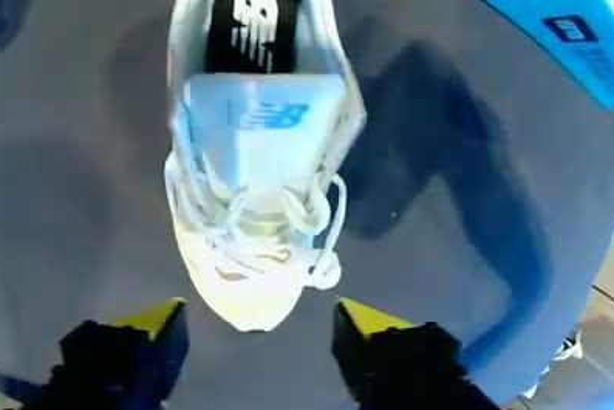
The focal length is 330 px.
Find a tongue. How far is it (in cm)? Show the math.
Location: (262, 127)
Opposite edges: (192, 136), (328, 136)
Span in pixels = 328 - 192 = 136 px
Physical span ≈ 6.0 cm
Distance from the camera = focal length × physical span / span in pixels = 330 × 6.0 / 136 = 14.6 cm
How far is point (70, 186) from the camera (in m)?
0.243
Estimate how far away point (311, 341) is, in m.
0.313
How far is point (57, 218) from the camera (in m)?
0.248
